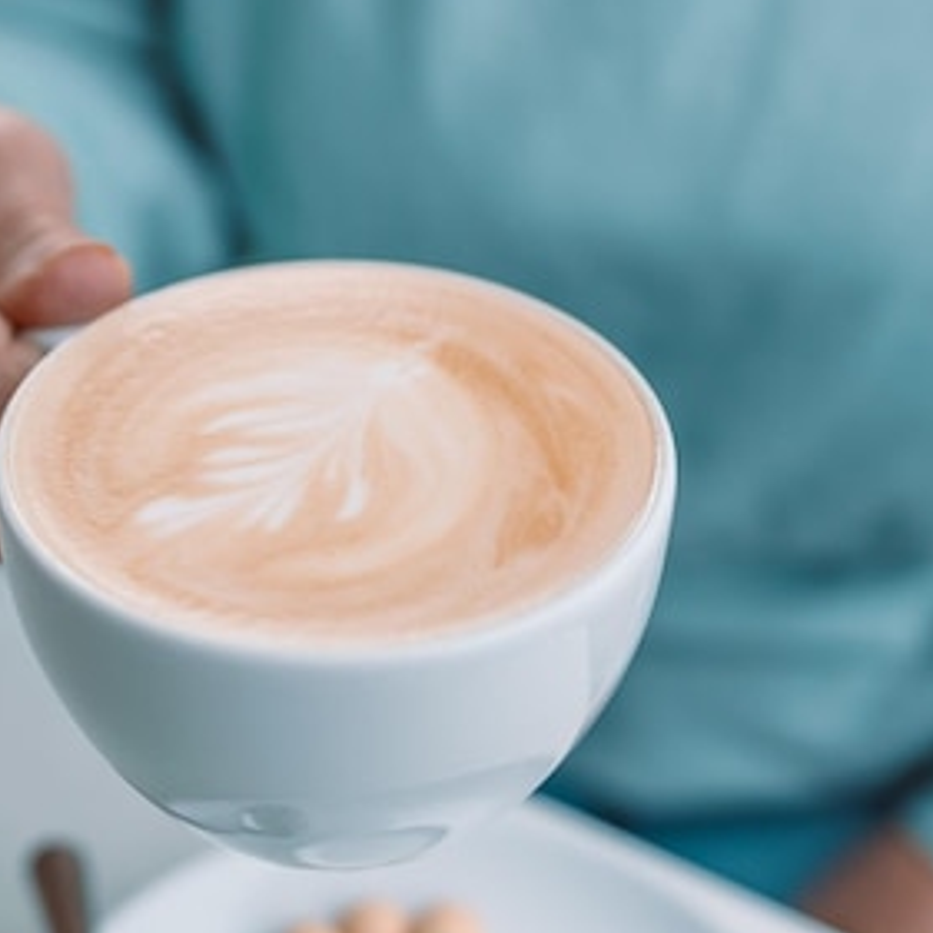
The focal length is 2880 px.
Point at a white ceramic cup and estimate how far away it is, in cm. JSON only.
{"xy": [333, 702], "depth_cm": 43.0}
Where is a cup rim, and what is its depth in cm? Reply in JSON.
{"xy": [393, 645], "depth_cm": 43.2}
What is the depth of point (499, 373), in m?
0.50
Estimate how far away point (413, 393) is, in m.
0.49
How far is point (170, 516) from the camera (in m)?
0.47
